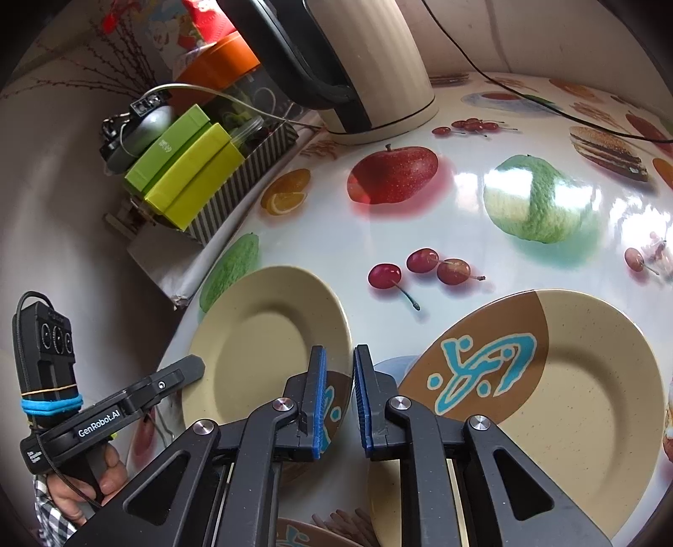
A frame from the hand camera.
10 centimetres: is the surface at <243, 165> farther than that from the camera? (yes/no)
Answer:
Yes.
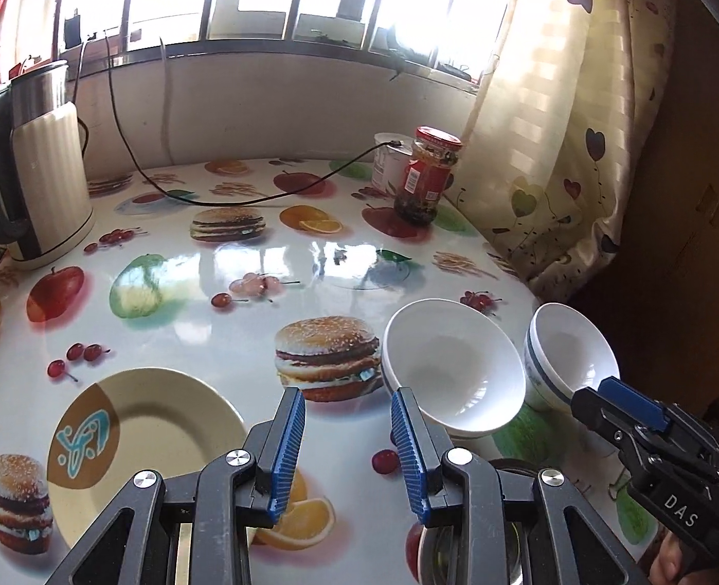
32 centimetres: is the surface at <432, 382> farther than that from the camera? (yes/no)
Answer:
No.
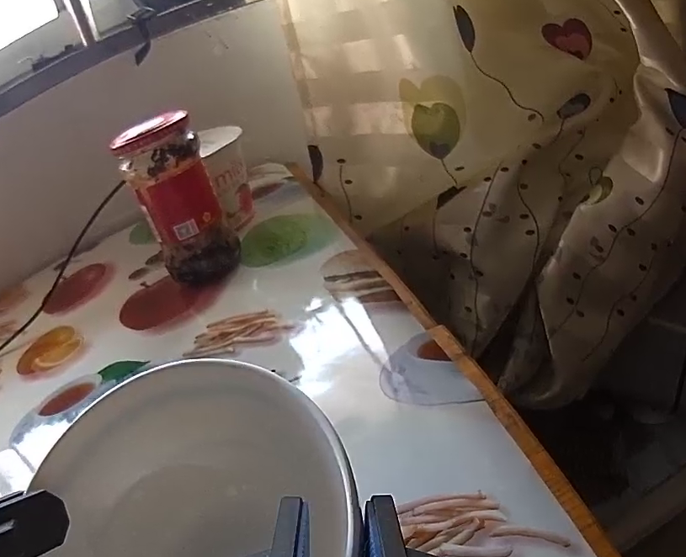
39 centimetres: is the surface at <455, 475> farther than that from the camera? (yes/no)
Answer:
No.
